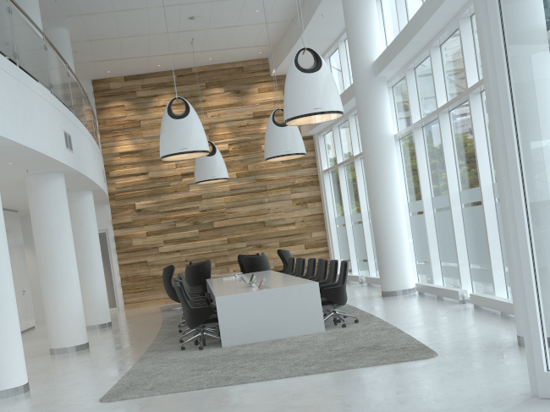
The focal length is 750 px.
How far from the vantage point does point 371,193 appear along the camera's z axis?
1493cm

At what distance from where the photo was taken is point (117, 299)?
853 inches

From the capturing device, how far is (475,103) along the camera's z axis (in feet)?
36.0

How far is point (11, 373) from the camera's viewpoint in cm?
888

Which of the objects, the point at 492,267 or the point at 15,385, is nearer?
the point at 15,385

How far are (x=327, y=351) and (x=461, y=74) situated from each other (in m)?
5.15

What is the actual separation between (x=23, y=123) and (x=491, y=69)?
21.2ft

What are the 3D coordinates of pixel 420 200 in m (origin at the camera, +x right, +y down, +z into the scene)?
(2.84, -0.09, 14.81)

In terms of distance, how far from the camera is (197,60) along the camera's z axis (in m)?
21.4

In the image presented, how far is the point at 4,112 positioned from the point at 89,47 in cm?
991

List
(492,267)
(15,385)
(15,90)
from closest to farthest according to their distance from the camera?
(15,385), (15,90), (492,267)

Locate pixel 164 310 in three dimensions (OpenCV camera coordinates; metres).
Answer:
(-2.80, 2.66, 18.87)

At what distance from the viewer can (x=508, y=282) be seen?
1075 centimetres

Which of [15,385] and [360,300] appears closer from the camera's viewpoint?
[15,385]

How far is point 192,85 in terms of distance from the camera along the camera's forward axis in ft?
72.3

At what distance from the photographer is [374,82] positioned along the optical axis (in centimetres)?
1485

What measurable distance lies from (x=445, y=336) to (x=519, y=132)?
4.04 metres

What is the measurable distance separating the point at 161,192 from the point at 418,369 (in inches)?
608

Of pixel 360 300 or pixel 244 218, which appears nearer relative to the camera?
pixel 360 300

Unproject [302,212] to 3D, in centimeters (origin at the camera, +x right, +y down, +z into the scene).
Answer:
(81, 21, 2213)

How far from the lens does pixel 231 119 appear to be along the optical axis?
22.1 metres

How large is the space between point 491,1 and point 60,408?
18.6ft

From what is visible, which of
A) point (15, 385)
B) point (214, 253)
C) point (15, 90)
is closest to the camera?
point (15, 385)
